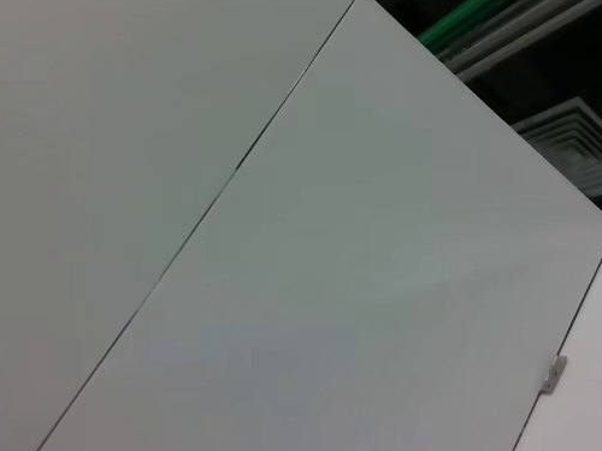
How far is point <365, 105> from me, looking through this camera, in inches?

Point <365, 105> sits about 28.8 inches away.

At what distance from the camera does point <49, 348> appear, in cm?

About 55.1 centimeters.

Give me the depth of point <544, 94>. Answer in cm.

Somewhere near 268.0 centimeters.

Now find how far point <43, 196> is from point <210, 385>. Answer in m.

0.203 meters

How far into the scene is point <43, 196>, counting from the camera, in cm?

Roughly 57.2 centimeters from the viewpoint.

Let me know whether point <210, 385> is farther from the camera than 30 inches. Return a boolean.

False

